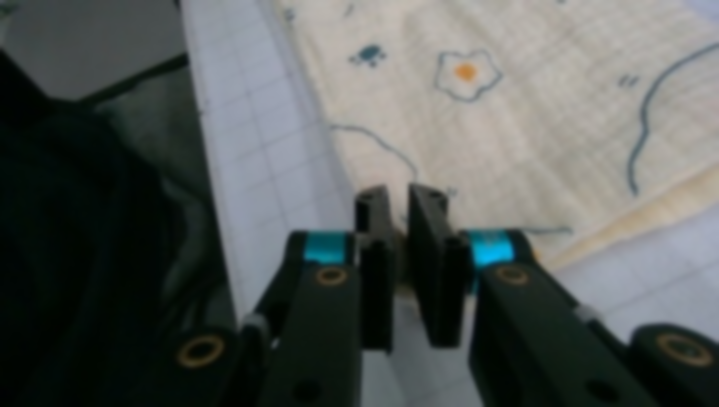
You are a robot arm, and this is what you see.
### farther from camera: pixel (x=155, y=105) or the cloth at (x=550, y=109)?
Pixel (x=155, y=105) is farther.

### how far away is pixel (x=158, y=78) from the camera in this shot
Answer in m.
It's 0.330 m away.

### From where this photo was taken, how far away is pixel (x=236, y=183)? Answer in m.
Approximately 0.161 m.

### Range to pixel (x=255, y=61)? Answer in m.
Maybe 0.202 m.

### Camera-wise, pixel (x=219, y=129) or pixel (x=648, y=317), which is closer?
Looks like pixel (x=648, y=317).

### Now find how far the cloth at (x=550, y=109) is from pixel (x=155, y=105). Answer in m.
approx 0.301 m

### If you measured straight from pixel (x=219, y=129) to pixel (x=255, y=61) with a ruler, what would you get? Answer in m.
Around 0.047 m.

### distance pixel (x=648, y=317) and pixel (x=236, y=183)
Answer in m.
Looks like 0.152 m.

